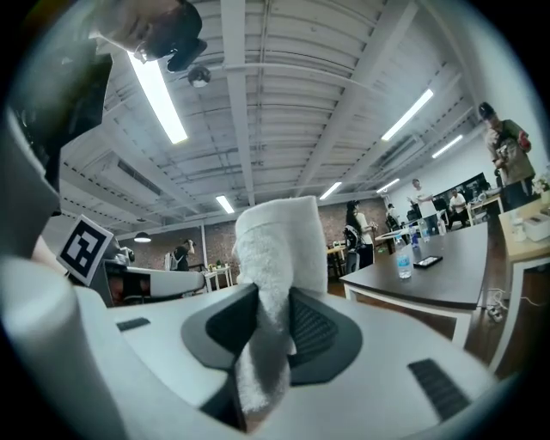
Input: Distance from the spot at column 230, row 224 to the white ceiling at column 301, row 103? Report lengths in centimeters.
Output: 412.2
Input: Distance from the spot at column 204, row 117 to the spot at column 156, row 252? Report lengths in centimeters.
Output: 512.1
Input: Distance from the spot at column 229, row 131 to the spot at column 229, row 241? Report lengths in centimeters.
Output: 355.5
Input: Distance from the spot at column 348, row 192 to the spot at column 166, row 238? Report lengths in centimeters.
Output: 754.5
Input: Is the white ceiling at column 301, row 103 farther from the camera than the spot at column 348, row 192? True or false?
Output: False.
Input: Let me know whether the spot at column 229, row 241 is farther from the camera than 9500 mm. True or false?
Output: False.
